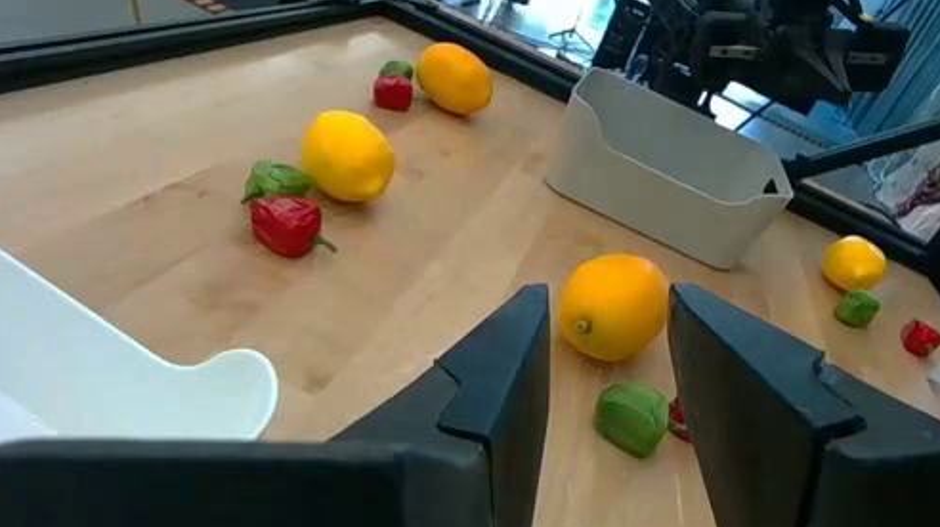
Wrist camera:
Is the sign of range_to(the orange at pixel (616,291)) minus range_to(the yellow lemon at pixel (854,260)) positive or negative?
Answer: negative
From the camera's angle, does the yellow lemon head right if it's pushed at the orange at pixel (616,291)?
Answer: no
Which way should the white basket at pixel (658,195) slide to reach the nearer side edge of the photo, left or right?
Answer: right
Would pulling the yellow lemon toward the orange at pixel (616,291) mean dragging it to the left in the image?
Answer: yes
